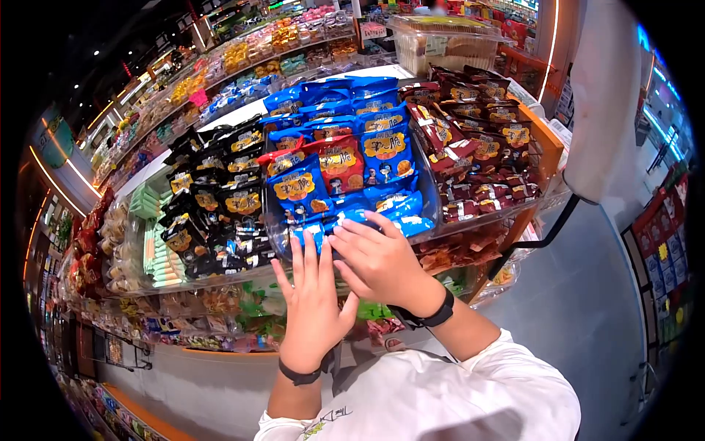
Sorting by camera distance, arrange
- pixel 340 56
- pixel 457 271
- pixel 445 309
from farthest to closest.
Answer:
pixel 340 56 > pixel 457 271 > pixel 445 309

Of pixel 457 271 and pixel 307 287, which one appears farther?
pixel 457 271

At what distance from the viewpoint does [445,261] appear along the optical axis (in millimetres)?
504

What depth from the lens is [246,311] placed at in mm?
582

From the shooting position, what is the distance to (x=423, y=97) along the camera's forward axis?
33.5 cm

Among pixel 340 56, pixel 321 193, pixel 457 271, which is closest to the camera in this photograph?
pixel 321 193

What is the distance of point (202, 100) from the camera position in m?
1.645

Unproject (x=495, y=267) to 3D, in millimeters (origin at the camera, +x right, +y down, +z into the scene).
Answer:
(419, 136, 600)

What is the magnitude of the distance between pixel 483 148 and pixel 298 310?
1.276 ft

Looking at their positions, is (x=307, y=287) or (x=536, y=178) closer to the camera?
(x=307, y=287)

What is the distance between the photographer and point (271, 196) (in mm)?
351

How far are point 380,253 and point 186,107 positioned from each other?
294.5 cm

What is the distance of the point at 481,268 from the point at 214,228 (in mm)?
870

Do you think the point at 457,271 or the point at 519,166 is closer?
the point at 519,166

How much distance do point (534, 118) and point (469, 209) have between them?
254mm

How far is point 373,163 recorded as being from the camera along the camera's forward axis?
0.336 meters

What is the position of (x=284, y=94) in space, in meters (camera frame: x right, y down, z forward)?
(-0.139, -0.236, 0.343)

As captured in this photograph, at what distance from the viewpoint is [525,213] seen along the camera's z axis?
1.415 ft

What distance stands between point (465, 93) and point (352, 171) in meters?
0.263

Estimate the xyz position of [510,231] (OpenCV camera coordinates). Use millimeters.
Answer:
(407, 20, 512)

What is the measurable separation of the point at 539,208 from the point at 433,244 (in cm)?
30.0

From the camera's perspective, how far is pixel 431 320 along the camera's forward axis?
29.4 centimetres

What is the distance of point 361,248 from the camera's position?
30.4cm
